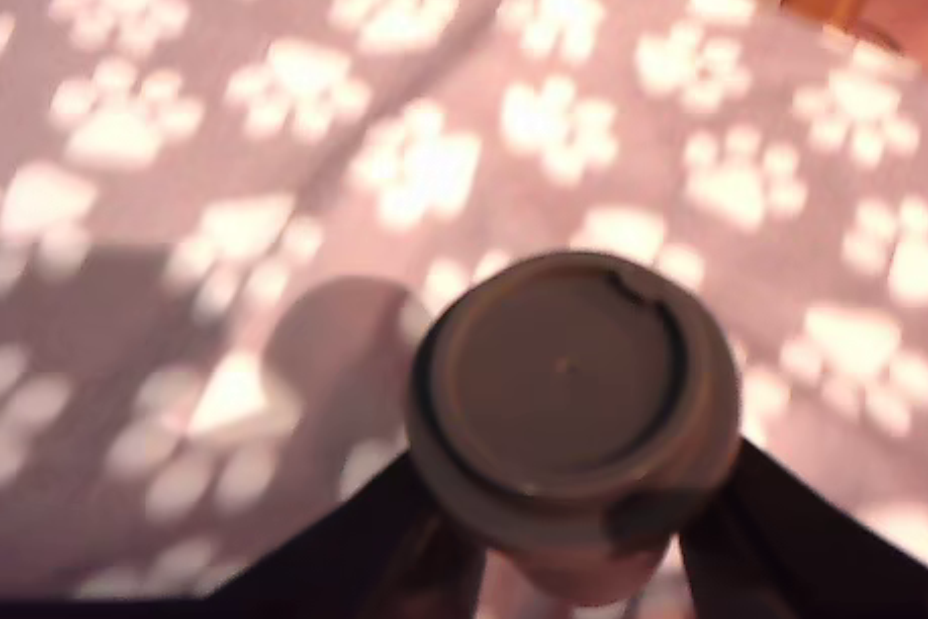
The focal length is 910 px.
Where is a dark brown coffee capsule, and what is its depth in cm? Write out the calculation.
Position in the image: (577, 391)
Endpoints: (475, 537), (672, 283)
Size in pixels = sqrt((672 - 475)**2 + (537 - 283)**2) = 321 px
Actual size ~ 3.3 cm
Distance = focal length * actual size / size in pixels = 910 * 3.3 / 321 = 9.4 cm
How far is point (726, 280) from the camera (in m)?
0.212
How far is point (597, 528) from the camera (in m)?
0.083
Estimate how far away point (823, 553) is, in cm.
8.3
